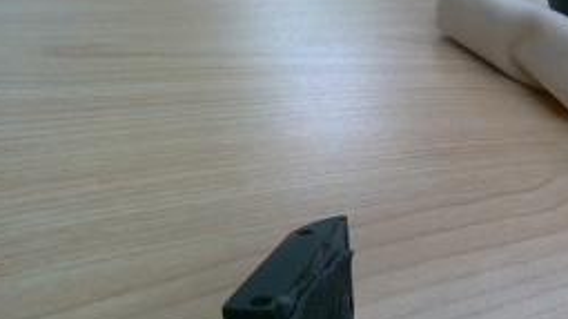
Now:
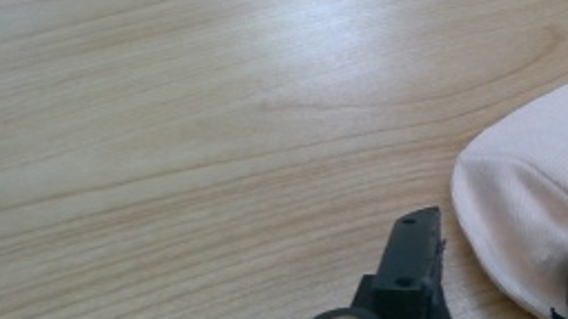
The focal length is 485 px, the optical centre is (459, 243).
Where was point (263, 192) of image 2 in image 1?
[385, 74]
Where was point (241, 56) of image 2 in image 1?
[367, 10]
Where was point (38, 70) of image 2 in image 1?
out of view
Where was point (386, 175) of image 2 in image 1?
[459, 78]
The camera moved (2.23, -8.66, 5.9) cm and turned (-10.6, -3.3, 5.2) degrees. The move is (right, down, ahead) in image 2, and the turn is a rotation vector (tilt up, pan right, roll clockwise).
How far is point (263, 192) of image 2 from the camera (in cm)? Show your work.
Match in image 1: (385, 74)
Lens distortion: small
Corrected for the turn = (385, 74) rotated by (10.6, 3.3, -5.2) degrees = (388, -26)
Parallax in y = -26 − 192 = -218 px
Pixels from centre = -26 − 243 = -269 px
Depth = (focal length × move down − pixels from centre × move ahead) / parallax = (485 × (-8.66) − (-269) × 5.9) / (-218) = (-4200.1 − (-1587.1)) / (-218) = -2613 / (-218) = 12.0 cm
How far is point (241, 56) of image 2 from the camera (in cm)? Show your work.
Match in image 1: (367, 10)
Lens distortion: small
Corrected for the turn = (367, 10) rotated by (10.6, 3.3, -5.2) degrees = (360, -100)
Parallax in y = -100 − 56 = -156 px
Pixels from centre = -100 − 243 = -343 px
Depth = (focal length × move down − pixels from centre × move ahead) / parallax = (485 × (-8.66) − (-343) × 5.9) / (-156) = (-4200.1 − (-2023.7)) / (-156) = -2176.4 / (-156) = 14.0 cm
